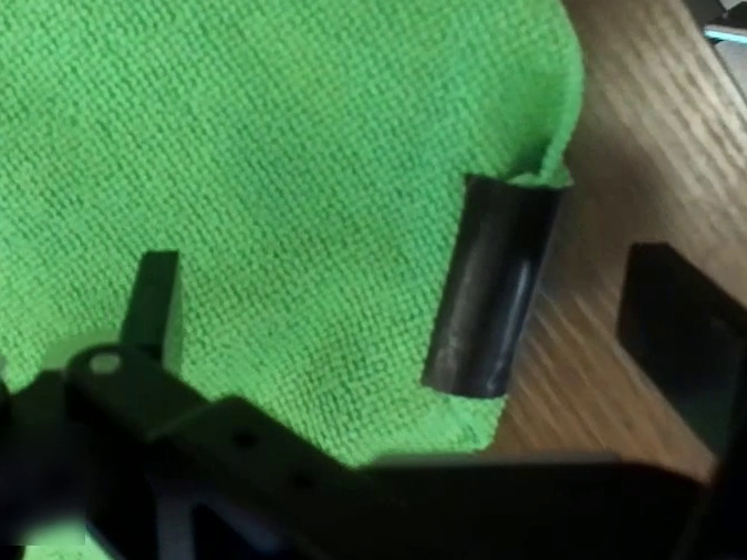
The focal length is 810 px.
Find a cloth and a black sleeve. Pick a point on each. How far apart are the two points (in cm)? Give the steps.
Cloth: pixel (114, 66), depth ≈ 17.4 cm
Black sleeve: pixel (496, 286), depth ≈ 16.1 cm
Gap across the image ≈ 9.1 cm
Depth gap = 17.4 - 16.1 = 1.3 cm
Distance = √(gap across the image² + depth gap²) = √(9.1² + 1.3²) = 9.2 cm
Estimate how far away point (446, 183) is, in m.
0.168
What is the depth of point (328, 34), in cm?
16.5
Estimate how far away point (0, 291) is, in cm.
19.3
